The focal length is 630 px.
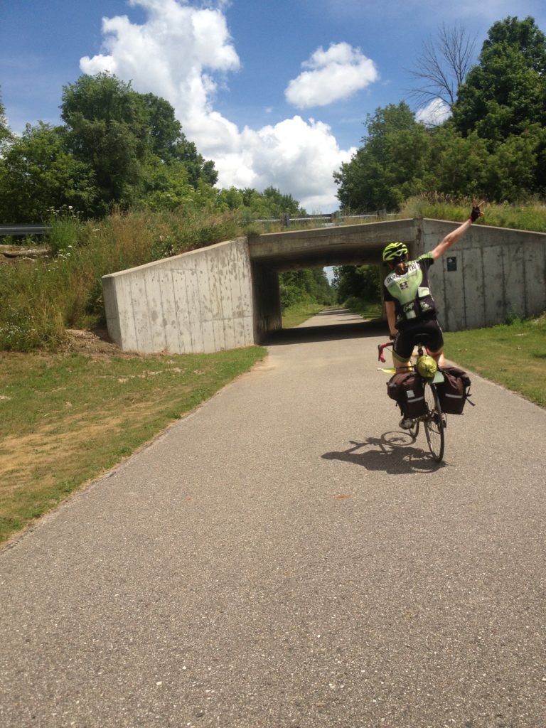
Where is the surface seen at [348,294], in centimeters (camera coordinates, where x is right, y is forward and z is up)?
(907, 7519, 830)

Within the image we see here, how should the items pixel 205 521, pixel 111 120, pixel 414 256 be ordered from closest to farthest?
pixel 205 521, pixel 414 256, pixel 111 120

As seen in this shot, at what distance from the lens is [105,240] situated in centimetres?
2019

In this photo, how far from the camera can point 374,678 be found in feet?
8.81

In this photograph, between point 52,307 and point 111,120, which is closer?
point 52,307

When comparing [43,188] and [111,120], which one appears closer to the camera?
[43,188]

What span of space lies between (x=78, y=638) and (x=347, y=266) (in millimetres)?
64194

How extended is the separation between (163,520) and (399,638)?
8.27ft

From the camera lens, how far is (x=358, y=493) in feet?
17.2

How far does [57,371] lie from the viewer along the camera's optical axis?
14.2m

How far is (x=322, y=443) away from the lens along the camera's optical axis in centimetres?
719

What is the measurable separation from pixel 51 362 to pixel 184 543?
1132 cm

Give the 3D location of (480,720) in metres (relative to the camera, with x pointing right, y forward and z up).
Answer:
(0.79, 2.40, -1.36)

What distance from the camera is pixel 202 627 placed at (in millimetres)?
3244

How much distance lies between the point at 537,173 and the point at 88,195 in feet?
85.1

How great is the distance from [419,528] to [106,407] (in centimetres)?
779

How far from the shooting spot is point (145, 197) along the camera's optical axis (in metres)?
43.4

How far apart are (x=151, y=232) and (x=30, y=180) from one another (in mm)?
15753

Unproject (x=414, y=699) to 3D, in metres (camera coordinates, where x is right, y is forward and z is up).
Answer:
(0.57, 2.54, -1.36)

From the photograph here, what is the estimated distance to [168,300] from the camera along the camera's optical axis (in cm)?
1888

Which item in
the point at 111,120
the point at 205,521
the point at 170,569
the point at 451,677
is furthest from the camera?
the point at 111,120

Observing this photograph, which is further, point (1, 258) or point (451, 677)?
point (1, 258)

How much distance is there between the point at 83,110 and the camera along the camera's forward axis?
4309cm
